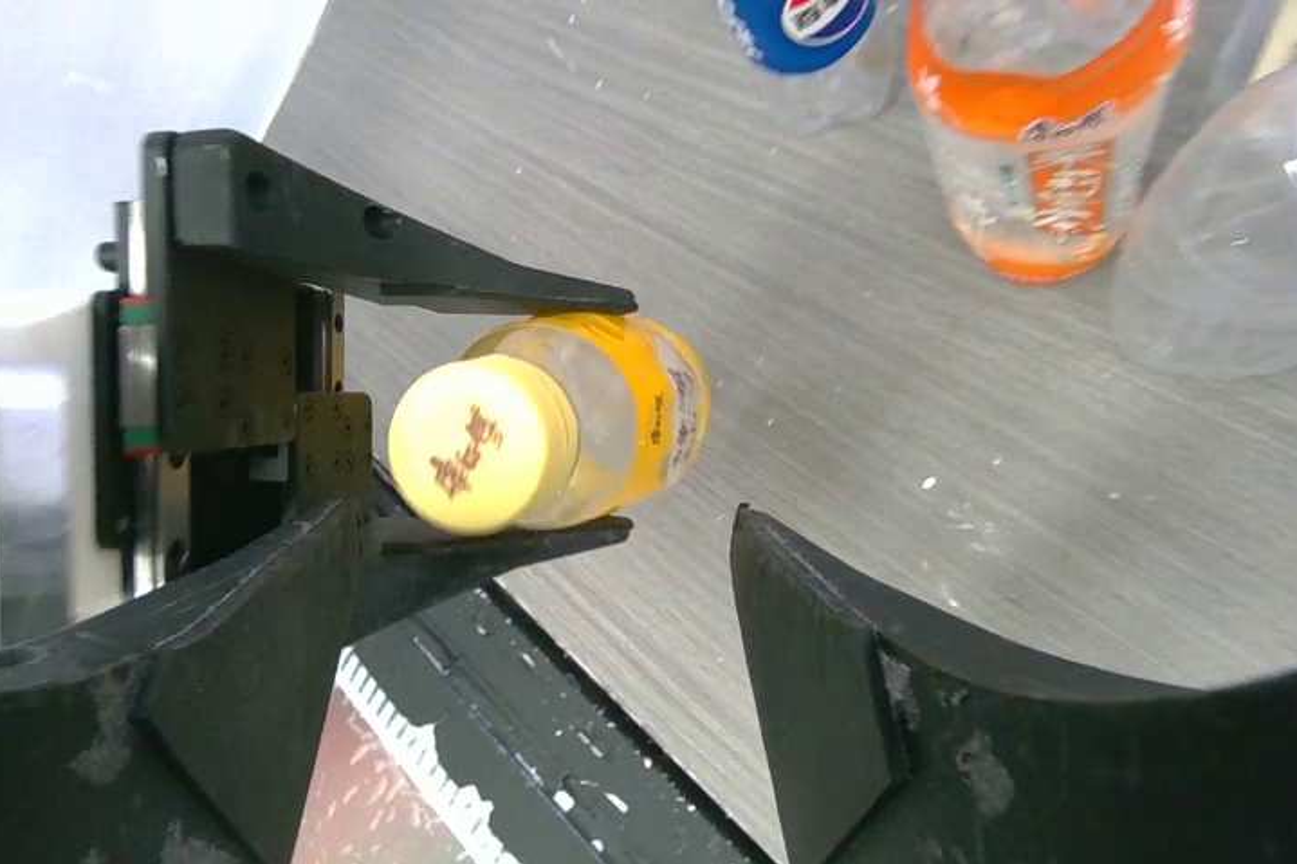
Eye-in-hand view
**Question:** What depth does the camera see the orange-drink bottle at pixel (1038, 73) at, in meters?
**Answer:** 0.196 m.

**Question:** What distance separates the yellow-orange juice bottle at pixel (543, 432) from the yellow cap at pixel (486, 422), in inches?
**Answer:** 0.4 in.

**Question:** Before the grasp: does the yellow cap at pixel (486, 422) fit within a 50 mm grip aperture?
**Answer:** Yes.

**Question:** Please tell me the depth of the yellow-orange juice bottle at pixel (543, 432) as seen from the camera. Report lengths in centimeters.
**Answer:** 12.8 cm.

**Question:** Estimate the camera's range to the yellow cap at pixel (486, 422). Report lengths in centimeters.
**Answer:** 13.1 cm.

